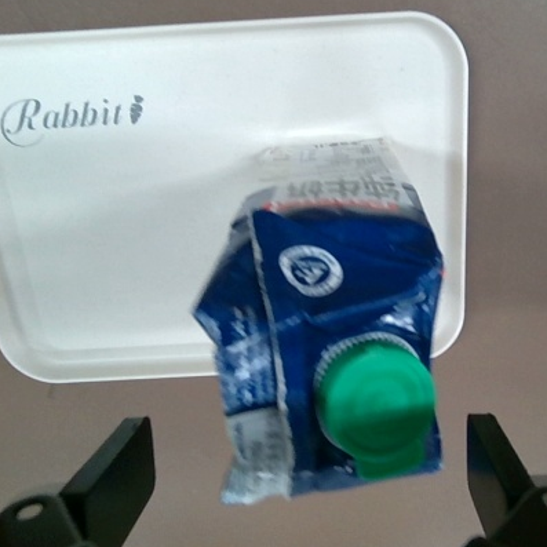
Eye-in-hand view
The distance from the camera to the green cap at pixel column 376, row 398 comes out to 5 in.
